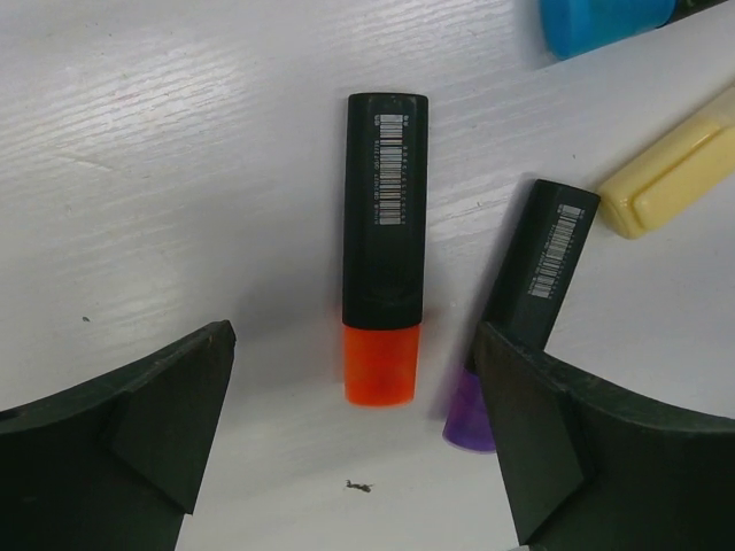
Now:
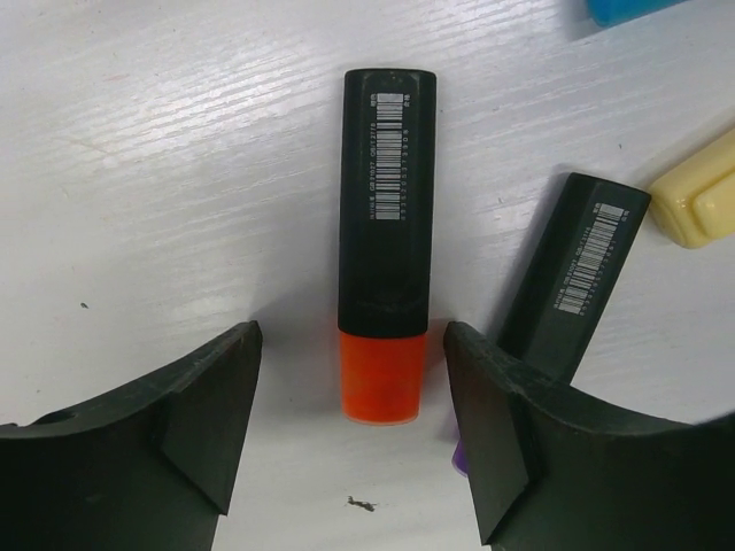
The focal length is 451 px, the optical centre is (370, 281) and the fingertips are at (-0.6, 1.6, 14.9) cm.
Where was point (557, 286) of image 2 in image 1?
[530, 275]
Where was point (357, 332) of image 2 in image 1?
[360, 325]
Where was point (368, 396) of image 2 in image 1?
[367, 383]
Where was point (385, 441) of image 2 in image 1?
[379, 421]
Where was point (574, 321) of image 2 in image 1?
[544, 304]
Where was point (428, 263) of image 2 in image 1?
[423, 261]
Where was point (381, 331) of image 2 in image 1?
[383, 323]
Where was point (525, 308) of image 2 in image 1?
[503, 295]
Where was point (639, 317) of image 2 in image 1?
[592, 298]
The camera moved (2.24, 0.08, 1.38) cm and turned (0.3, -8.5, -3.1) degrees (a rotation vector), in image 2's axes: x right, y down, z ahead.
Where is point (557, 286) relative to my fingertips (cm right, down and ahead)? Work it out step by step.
Match in image 1: (530, 275)
Lens distortion: small
Without the rotation = (530, 275) rotated by (-0.3, 8.5, 3.1) degrees = (610, 288)
Disparity in x = 610 − 557 = 53 px
Pixels from centre = 610 − 370 = 240 px
Depth = (focal length × move right − pixels from centre × move ahead) / disparity = (451 × 2.24 − 240 × 1.38) / 53 = (1010.24 − 331.2) / 53 = 679.04 / 53 = 12.8 cm
Right of the camera = (x − centre x) × depth / focal length = (557 − 370) × 12.8 / 451 = 5.3 cm
Down from the camera = (y − centre y) × depth / focal length = (286 − 281) × 12.8 / 451 = 0.1 cm
From the fingertips = (right, down, depth) − fingertips = (5.3, 0.1, 12.8) − (-0.6, 1.6, 14.9) = (5.9, -1.5, -2.1) cm
Between the fingers? no
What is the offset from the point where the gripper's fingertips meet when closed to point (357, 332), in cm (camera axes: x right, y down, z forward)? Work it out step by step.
Match in image 1: (360, 325)
Lens distortion: small
Without the rotation = (360, 325) rotated by (-0.3, 8.5, 3.1) degrees = (425, 329)
Disparity in x = 425 − 357 = 68 px
Pixels from centre = 425 − 370 = 55 px
Depth = (focal length × move right − pixels from centre × move ahead) / disparity = (451 × 2.24 − 55 × 1.38) / 68 = (1010.24 − 75.9) / 68 = 934.34 / 68 = 13.7 cm
Right of the camera = (x − centre x) × depth / focal length = (357 − 370) × 13.7 / 451 = -0.4 cm
Down from the camera = (y − centre y) × depth / focal length = (332 − 281) × 13.7 / 451 = 1.5 cm
From the fingertips = (right, down, depth) − fingertips = (-0.4, 1.5, 13.7) − (-0.6, 1.6, 14.9) = (0.2, -0.1, -1.2) cm
Between the fingers? maybe
